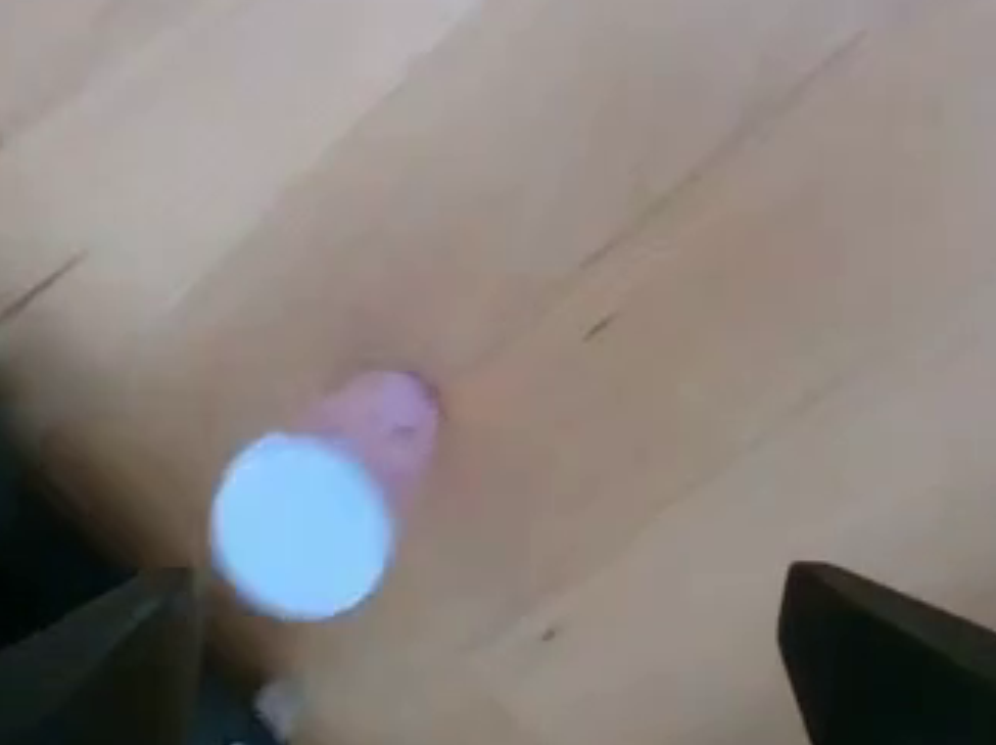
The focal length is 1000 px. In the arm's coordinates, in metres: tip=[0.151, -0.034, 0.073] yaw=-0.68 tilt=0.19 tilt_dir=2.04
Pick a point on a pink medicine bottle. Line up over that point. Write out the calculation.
Pink medicine bottle: at (307, 519)
Where the gripper would land: (524, 414)
Gap right in the image ~ -0.028 m
Gap up in the image ~ -0.001 m
Image right, in the arm's axes = (cos(yaw), sin(yaw)) = (cos(-0.68), sin(-0.68)) = (0.778, -0.629)
Image up, in the arm's axes = (-sin(yaw), cos(yaw)) = (0.629, 0.778)
Move = gap right * image right + gap up * image up = -0.028 * (0.778, -0.629) + (-0.001) * (0.629, 0.778) = (-0.022, 0.017) m
New position = tip + move = (0.151, -0.034) + (-0.022, 0.017) = (0.129, -0.017) m
Length of the move = sqrt((-0.022)**2 + 0.017**2) = 0.028 m
Lined up before moving (within 0.02 m)? 0.028 >= 0.02, so no
